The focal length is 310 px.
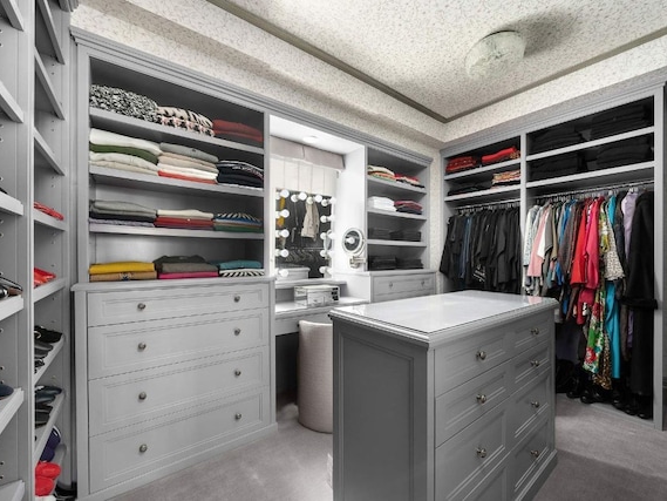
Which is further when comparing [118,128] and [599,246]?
[599,246]

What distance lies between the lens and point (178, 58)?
190 cm

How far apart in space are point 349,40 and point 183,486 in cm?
289

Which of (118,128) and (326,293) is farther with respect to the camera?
(326,293)

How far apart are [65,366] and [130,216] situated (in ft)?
2.65

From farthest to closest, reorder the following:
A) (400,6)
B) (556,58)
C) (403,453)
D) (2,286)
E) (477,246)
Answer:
(477,246)
(556,58)
(400,6)
(403,453)
(2,286)

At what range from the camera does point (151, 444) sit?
1.69 m

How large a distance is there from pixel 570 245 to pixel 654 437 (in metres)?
1.38

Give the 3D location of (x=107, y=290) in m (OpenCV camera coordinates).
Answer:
(-1.13, 0.20, 1.57)

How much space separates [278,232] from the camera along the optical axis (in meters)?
2.79

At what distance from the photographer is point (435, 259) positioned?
3519mm

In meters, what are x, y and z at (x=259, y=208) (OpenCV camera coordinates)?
(-0.53, -0.31, 2.26)

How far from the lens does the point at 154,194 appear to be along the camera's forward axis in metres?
2.13

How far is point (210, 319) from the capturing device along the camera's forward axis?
6.14ft

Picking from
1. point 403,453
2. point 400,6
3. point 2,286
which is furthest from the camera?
point 400,6

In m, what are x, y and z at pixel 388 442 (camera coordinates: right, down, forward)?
(0.20, 0.71, 1.12)

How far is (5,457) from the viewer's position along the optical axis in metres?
0.89

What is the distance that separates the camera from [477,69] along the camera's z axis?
6.95 feet

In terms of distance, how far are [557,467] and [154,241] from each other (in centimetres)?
284

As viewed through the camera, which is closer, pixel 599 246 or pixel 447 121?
pixel 599 246

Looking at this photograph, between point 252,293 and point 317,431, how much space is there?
1.05 meters

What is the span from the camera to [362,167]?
294cm

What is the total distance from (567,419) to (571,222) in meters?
1.53
